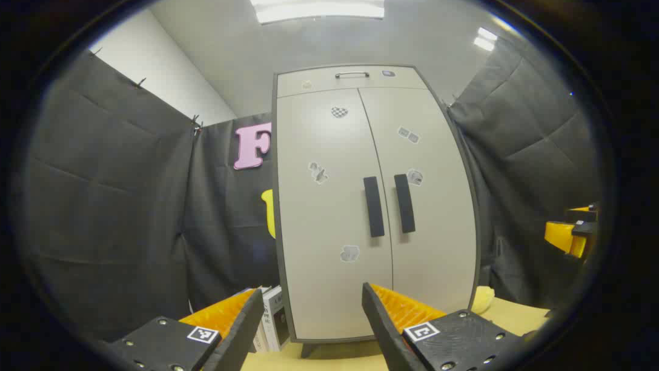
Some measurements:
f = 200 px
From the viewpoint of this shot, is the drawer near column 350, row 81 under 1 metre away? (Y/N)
Y
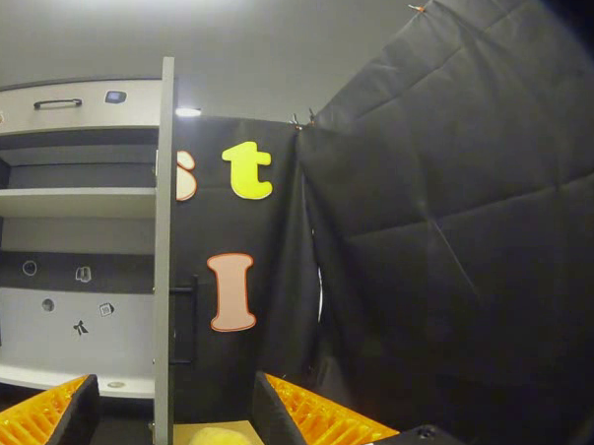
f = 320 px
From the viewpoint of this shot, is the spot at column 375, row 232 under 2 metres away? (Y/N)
Y
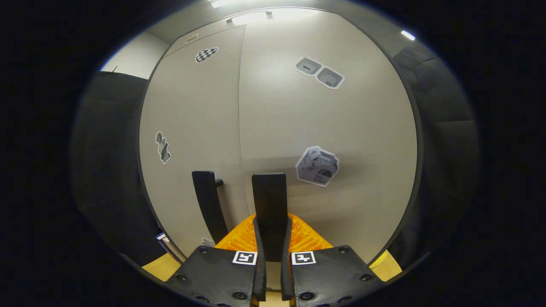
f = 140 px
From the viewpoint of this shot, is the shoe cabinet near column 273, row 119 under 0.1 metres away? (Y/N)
N
